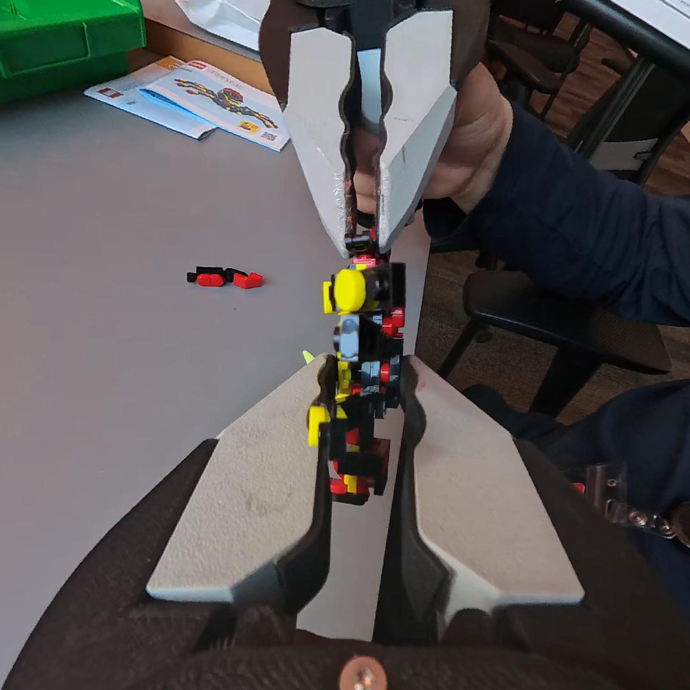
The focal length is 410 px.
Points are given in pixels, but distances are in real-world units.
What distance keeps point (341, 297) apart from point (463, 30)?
0.126 metres

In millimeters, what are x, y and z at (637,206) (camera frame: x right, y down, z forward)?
(245, -111, 347)

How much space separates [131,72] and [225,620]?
1.732 feet

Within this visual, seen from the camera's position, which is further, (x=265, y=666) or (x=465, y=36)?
(x=465, y=36)

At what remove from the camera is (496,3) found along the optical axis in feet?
8.558

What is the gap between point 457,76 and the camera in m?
0.157

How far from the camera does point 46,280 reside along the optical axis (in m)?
0.253

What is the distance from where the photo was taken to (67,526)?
16.7cm

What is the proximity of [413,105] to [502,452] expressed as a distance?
0.126 meters

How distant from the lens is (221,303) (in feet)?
0.886

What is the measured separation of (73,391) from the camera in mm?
209

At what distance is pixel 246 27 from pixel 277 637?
0.554 m

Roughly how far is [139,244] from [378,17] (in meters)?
0.194

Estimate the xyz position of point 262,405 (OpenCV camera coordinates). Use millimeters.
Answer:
(-21, 17, 105)

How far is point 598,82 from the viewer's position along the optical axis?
3.481m

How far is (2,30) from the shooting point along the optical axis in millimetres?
325

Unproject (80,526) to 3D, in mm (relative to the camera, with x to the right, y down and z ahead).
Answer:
(-110, 77, 169)

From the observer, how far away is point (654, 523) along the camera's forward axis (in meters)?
0.213

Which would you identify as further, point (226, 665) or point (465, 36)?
point (465, 36)

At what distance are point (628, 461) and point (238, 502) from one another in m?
0.290
